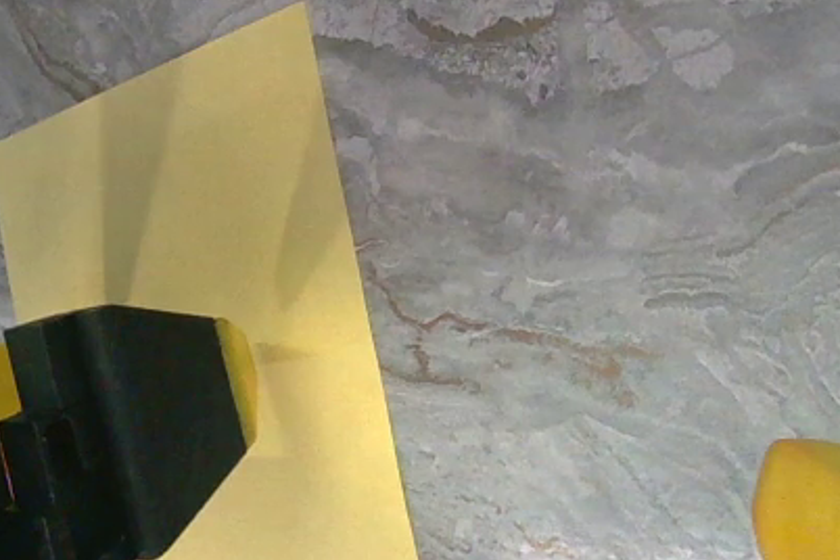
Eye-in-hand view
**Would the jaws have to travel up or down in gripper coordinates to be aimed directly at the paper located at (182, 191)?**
down

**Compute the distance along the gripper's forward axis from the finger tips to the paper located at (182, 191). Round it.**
17 centimeters

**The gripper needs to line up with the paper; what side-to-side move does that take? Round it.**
6 centimeters to the left

